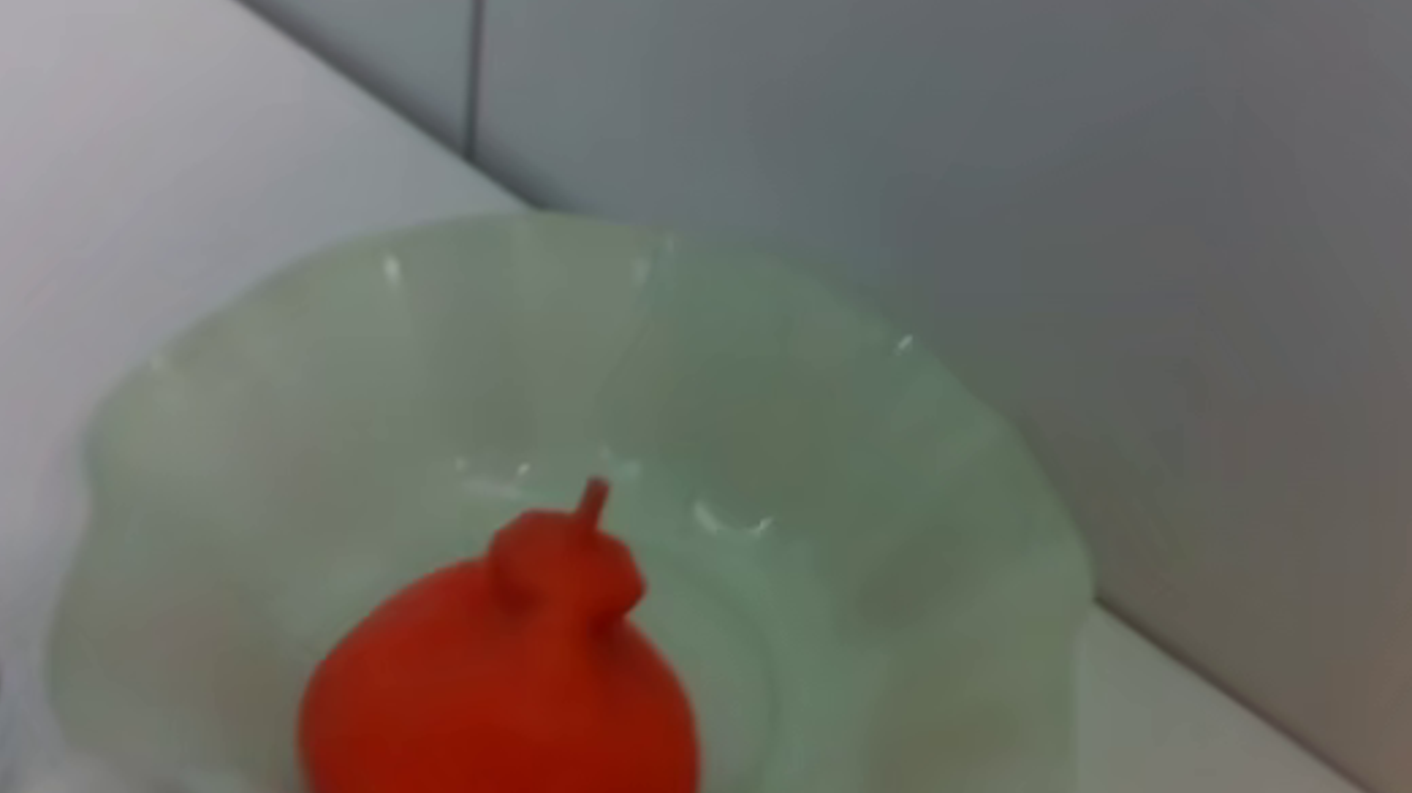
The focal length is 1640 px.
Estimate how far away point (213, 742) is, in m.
0.318
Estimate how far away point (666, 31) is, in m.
0.450
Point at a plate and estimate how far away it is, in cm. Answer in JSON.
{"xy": [875, 612], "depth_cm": 41.9}
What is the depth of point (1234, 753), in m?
0.435
